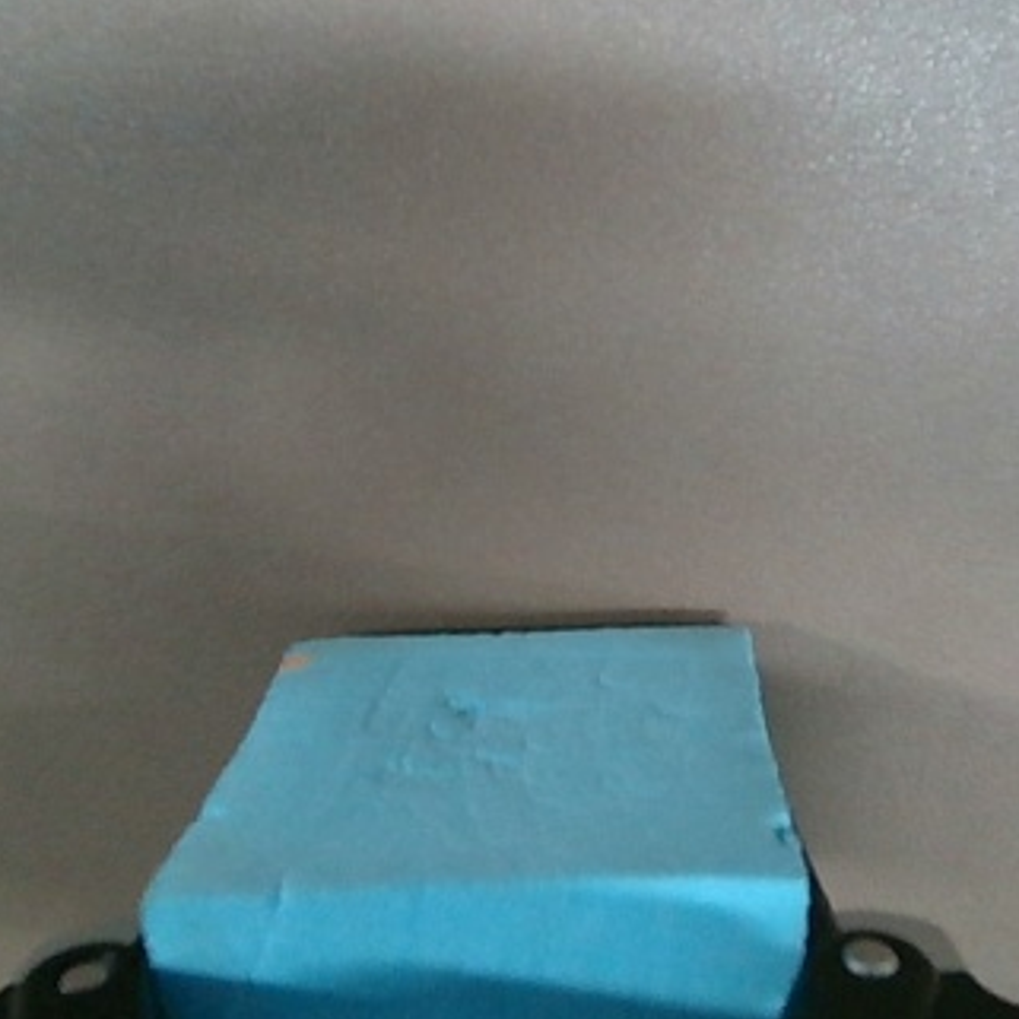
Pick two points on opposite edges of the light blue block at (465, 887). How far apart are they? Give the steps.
True span ≈ 5.9 cm
Edge pixels: (150, 887), (807, 887)
Span in the image = 807 - 150 = 657 px
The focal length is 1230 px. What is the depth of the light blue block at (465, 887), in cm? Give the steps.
Depth = focal length * true span / span in the image = 1230 * 5.9 / 657 = 11.0 cm
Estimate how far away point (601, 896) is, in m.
0.107
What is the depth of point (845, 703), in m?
0.170
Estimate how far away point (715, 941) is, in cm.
10.7
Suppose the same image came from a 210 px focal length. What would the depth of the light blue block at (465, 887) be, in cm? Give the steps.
Depth = focal length * true span / span in the image = 210 * 5.9 / 657 = 1.9 cm
